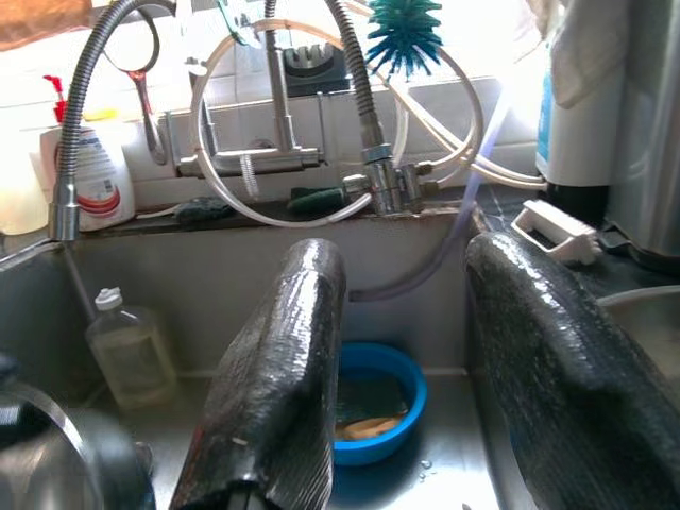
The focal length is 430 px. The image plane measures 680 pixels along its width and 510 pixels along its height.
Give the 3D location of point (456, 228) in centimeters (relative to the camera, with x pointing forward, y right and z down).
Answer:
(46.2, 12.9, -2.2)

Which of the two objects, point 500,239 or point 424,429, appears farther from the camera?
point 424,429

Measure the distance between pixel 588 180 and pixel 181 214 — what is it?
1.448 ft

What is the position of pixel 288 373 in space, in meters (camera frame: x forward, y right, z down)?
(0.057, -0.007, 0.017)

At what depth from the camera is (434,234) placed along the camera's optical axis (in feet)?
1.572

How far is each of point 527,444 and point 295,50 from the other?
51.8 centimetres

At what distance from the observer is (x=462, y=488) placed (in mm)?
387

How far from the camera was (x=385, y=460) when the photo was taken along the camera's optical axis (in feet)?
1.398

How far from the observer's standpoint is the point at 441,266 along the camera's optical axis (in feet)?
1.603

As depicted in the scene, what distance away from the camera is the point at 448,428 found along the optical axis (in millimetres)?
451

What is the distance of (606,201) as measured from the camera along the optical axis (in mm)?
349

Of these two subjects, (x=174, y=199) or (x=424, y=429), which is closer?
(x=424, y=429)

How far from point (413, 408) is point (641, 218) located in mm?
272

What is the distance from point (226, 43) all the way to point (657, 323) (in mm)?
456

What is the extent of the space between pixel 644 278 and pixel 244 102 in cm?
45.8

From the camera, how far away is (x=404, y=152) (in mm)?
494

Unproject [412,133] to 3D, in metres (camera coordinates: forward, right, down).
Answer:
(0.491, 0.086, -0.136)

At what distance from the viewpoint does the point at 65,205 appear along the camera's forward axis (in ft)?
1.199

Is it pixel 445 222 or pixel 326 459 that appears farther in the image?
pixel 445 222

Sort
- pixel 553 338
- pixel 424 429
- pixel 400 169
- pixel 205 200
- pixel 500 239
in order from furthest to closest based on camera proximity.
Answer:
1. pixel 205 200
2. pixel 424 429
3. pixel 400 169
4. pixel 500 239
5. pixel 553 338

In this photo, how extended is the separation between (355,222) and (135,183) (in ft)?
1.051

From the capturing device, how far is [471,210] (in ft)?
1.449

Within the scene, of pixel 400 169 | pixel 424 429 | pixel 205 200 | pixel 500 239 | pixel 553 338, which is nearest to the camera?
pixel 553 338
